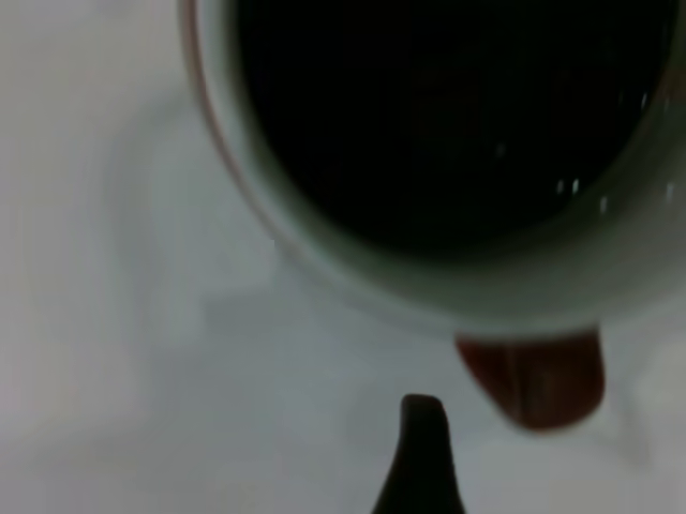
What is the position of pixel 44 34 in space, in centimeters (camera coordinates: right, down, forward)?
(-7.3, -5.7, 16.3)

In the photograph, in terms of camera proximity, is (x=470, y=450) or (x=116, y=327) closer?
(x=116, y=327)

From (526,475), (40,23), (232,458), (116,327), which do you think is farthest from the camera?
(526,475)

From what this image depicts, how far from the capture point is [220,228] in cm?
18.6

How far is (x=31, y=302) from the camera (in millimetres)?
185

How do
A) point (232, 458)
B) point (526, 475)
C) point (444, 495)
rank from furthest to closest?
1. point (526, 475)
2. point (232, 458)
3. point (444, 495)

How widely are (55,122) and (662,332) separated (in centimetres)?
19.8

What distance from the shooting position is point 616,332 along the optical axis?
21.7 cm

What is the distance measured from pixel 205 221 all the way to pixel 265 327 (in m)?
0.038

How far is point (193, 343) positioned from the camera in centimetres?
19.7

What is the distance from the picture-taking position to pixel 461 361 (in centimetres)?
21.3

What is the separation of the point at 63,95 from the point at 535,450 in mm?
187

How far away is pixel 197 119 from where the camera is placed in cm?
17.5

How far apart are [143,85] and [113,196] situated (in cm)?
3.1

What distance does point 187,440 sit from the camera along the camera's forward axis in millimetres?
208

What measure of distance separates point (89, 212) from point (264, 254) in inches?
1.93

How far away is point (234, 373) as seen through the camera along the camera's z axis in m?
0.202

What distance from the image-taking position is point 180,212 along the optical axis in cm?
18.3

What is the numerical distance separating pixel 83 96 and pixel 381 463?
0.481 ft

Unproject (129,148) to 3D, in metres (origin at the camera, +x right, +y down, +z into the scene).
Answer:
(-0.056, -0.031, 0.175)

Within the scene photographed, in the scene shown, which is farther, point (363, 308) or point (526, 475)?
point (526, 475)

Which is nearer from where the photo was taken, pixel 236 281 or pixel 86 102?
pixel 86 102

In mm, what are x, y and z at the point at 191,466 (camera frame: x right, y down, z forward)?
(-47, 66, 211)
